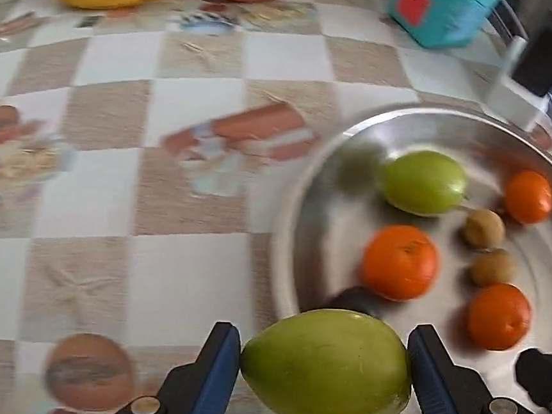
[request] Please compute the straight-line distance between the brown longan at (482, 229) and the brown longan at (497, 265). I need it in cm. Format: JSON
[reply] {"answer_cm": 2.6}
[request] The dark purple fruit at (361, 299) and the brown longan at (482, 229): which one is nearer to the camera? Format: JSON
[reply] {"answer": "dark purple fruit"}
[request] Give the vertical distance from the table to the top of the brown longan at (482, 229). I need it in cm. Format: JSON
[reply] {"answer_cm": 2.2}
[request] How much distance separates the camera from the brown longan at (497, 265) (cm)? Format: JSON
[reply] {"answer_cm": 20.8}
